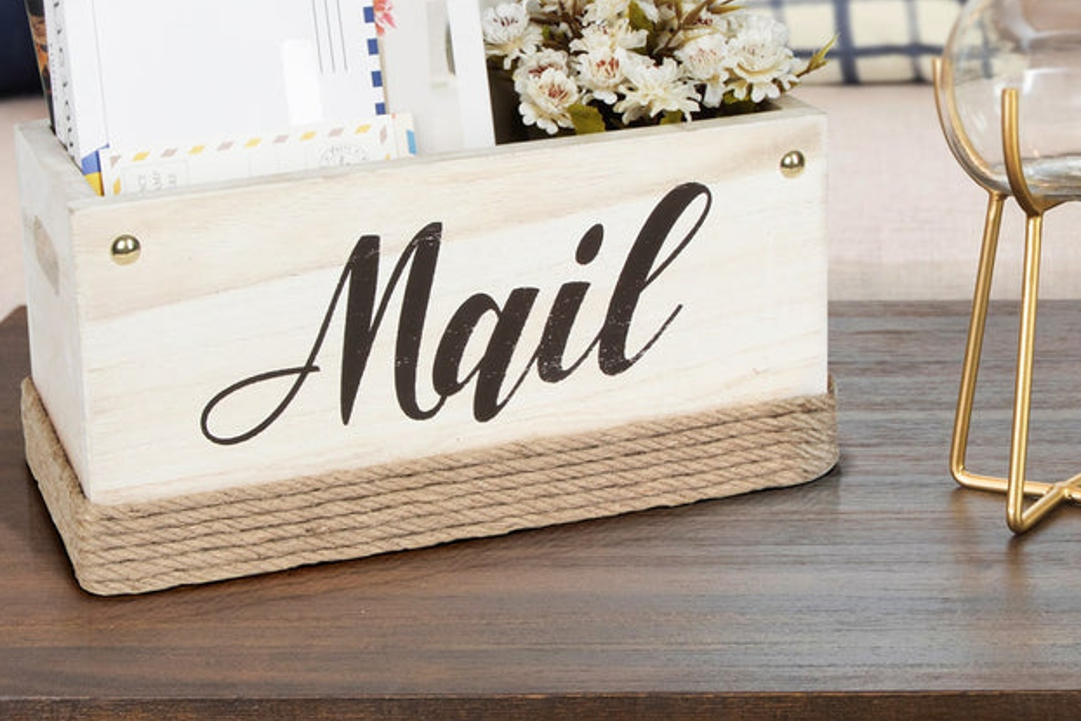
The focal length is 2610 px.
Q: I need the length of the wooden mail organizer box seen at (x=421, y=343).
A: 0.38m
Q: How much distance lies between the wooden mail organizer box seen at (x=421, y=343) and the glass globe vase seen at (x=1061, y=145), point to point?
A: 0.31m
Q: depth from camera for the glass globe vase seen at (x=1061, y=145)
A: 1.22m
